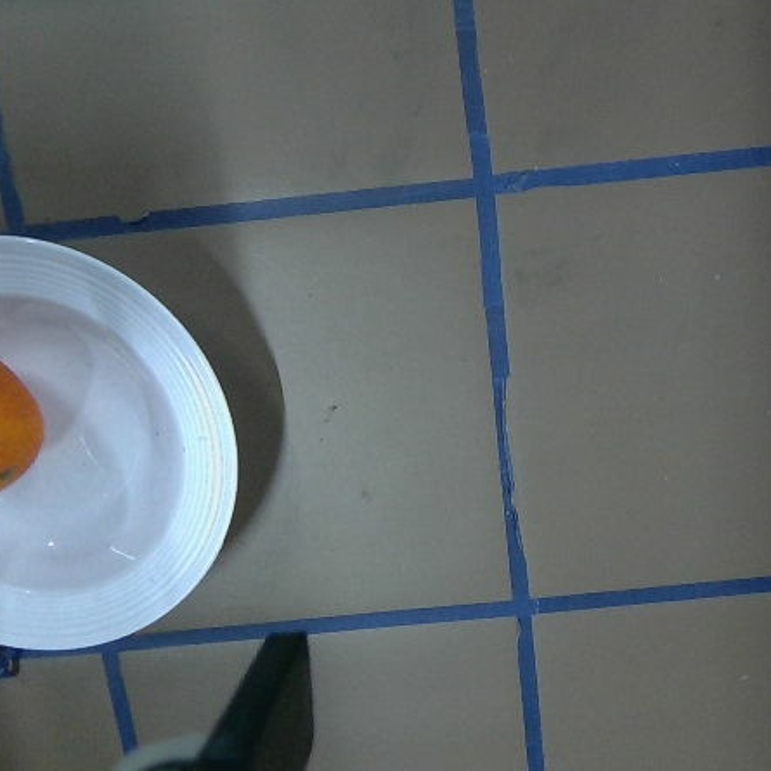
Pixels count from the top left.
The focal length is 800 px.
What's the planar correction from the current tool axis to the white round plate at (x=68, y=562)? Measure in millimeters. Left: 245 millimeters / down: 81 millimeters.
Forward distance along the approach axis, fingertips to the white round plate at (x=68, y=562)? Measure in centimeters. 27.4 centimeters.
